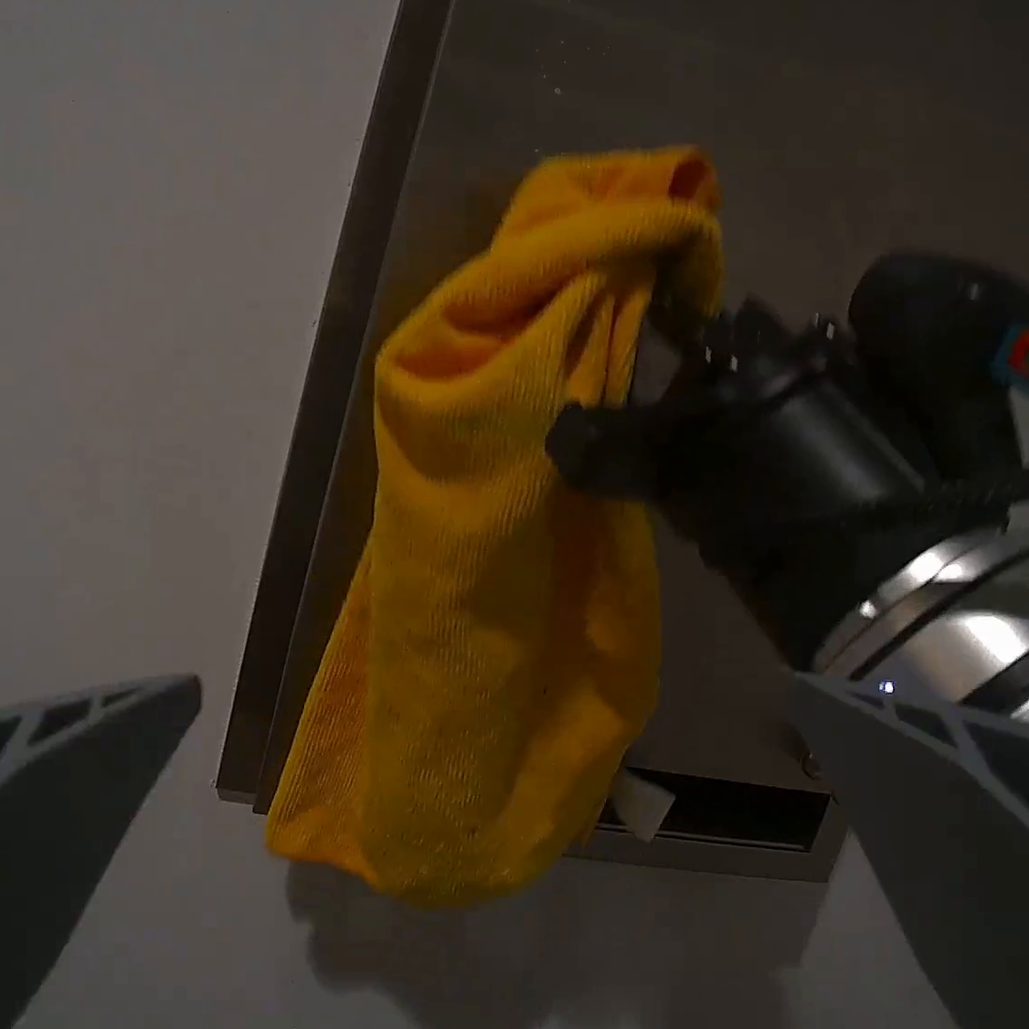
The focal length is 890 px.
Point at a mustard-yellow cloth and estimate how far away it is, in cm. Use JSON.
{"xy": [482, 699], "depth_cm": 29.3}
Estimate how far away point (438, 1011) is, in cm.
47.7
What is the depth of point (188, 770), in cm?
42.7
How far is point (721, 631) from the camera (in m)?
0.41
